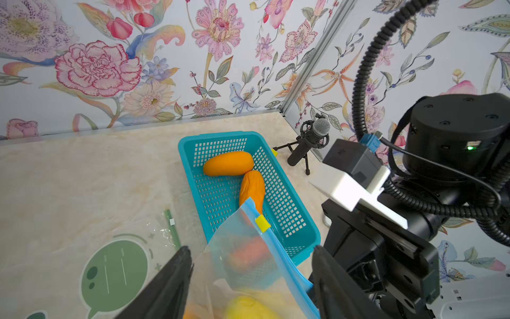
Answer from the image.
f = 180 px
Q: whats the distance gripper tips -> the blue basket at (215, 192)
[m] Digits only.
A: 0.424
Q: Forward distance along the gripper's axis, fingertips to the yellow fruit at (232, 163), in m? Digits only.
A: 0.377
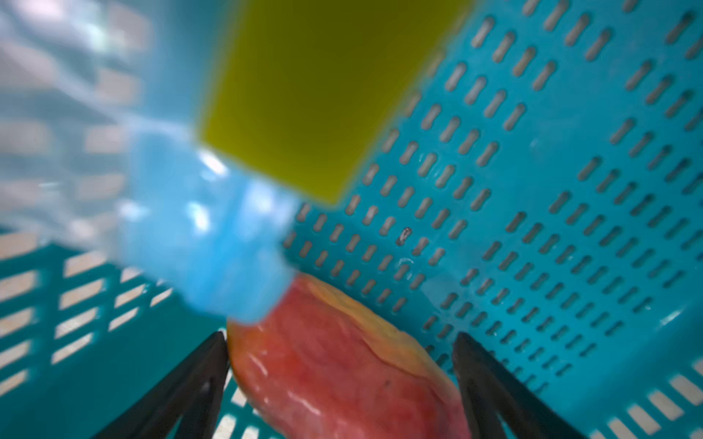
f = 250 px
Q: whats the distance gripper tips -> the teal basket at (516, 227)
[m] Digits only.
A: 0.086
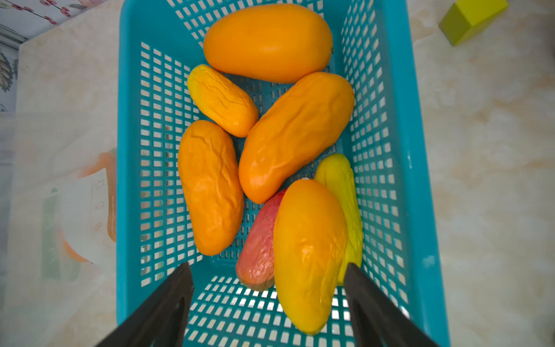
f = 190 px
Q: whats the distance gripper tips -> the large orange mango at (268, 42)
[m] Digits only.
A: 0.187
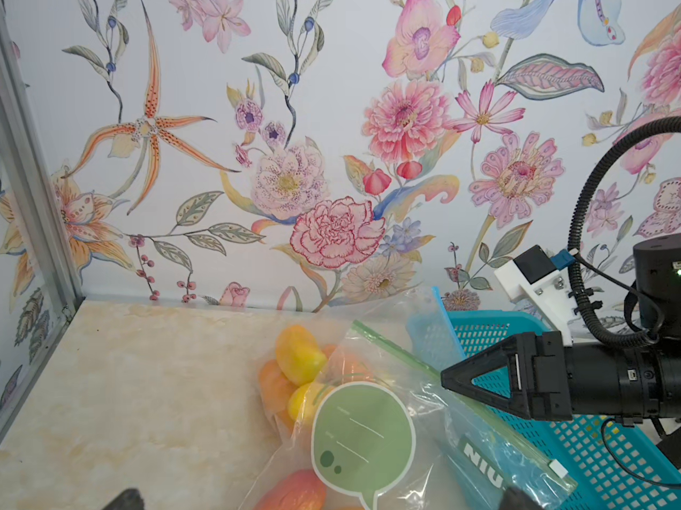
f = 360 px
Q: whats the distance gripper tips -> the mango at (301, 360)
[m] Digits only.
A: 0.339
